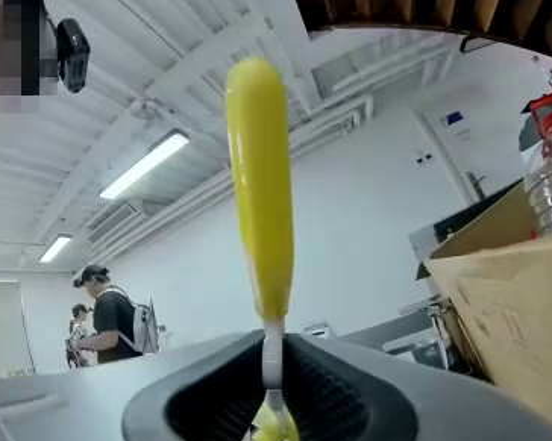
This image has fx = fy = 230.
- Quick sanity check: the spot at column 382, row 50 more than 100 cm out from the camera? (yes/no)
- yes
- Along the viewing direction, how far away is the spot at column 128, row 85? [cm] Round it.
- 133 cm
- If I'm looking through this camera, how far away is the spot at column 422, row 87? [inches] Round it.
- 88 in
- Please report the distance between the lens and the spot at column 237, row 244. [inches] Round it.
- 113 in
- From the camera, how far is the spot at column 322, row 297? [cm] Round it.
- 240 cm
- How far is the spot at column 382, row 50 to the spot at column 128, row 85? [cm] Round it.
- 231 cm
